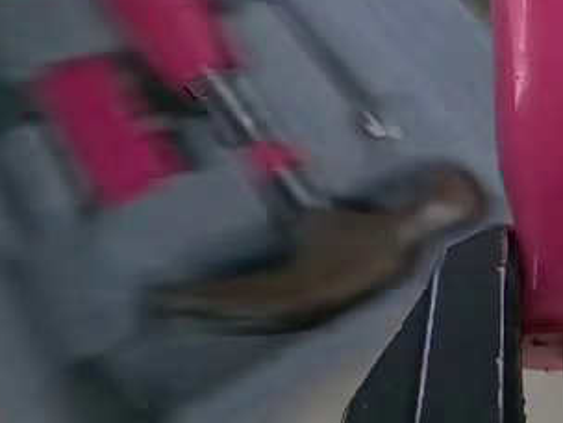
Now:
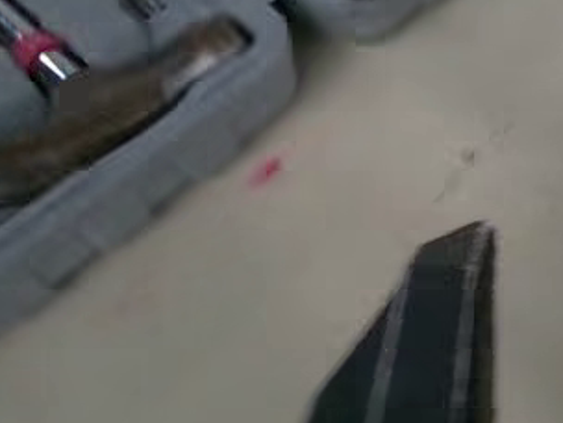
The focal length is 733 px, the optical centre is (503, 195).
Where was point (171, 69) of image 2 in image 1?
[408, 221]
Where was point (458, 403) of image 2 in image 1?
on the gripper
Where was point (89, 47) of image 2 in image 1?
[318, 167]
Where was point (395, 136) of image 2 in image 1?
out of view
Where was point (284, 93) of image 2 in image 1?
hidden
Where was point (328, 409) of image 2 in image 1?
on the gripper
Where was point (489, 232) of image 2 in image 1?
on the gripper
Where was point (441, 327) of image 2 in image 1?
on the gripper
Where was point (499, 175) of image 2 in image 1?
out of view
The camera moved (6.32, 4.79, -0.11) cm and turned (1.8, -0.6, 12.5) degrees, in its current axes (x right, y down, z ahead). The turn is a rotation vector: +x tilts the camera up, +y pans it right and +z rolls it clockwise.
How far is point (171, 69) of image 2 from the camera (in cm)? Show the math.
In image 1: (408, 221)
Lens distortion: small
Without the rotation = (408, 221) rotated by (-1.8, 0.6, -12.5) degrees = (426, 263)
Disparity in x = 426 - 171 = 255 px
Pixels from centre = 426 - 503 = -77 px
Depth = (focal length × move right - pixels from centre × move ahead) / disparity = (733 × 6.32 - (-77) × (-0.11)) / 255 = (4632.56 - 8.47) / 255 = 4624.09 / 255 = 18.1 cm
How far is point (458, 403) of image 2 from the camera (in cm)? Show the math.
In image 1: it moves with the camera, so can't triangulate
Depth by eye ≈ 6.1 cm
